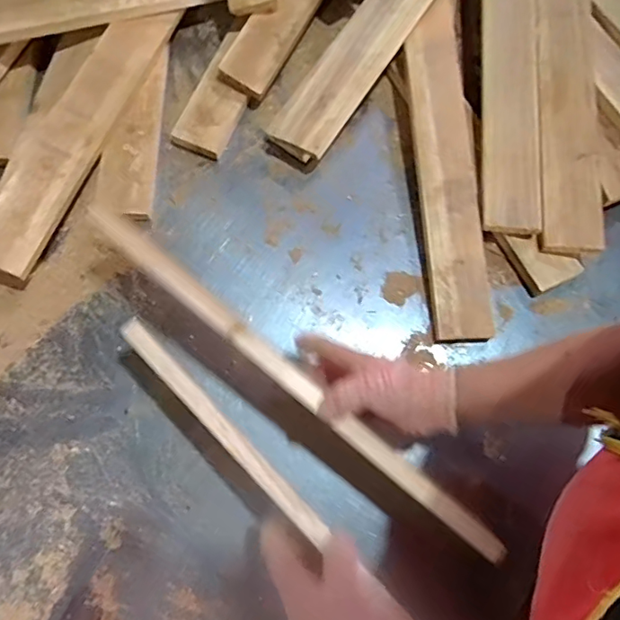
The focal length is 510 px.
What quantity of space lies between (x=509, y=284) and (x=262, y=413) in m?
0.361

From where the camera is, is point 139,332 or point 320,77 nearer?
point 139,332

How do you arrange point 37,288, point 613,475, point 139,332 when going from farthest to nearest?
point 37,288
point 139,332
point 613,475

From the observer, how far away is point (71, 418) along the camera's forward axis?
0.602 m

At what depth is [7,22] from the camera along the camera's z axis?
66.2 cm

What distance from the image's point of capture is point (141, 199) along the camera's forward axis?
2.200 feet

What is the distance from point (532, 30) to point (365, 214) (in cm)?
34.1

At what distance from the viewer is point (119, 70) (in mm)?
714

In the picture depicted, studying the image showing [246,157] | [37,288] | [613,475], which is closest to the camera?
[613,475]

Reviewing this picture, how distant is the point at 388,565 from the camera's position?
571 millimetres

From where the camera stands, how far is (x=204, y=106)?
2.324ft

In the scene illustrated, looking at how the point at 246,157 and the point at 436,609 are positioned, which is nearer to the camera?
the point at 436,609

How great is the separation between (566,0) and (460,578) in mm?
767

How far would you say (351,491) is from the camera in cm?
58.4

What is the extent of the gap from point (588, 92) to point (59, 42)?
741 mm

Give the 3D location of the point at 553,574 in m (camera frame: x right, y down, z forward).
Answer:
(0.140, 0.152, 0.293)

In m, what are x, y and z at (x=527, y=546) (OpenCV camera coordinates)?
(0.240, 0.262, 0.565)

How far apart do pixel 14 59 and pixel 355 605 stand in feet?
2.607

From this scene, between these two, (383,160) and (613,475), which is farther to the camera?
(383,160)

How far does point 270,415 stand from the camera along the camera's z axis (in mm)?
601

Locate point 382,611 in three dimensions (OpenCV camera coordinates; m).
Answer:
(0.062, 0.259, 0.440)

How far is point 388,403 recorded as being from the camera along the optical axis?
47.6cm

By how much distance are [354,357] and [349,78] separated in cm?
38.1
